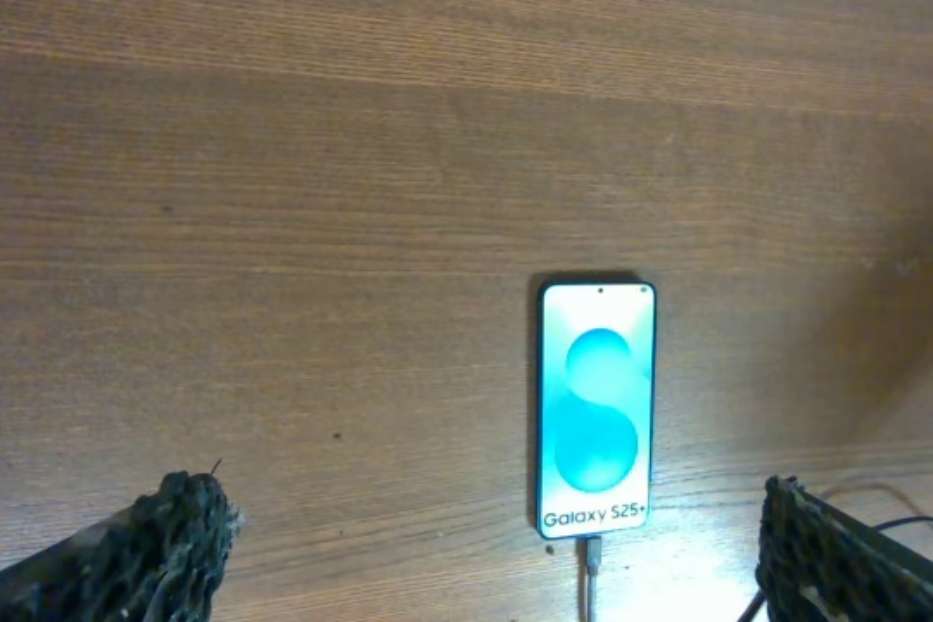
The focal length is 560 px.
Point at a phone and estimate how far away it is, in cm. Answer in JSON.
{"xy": [598, 317], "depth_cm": 33.7}
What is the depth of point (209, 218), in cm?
28.3
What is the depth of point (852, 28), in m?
0.383
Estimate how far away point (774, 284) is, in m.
0.383
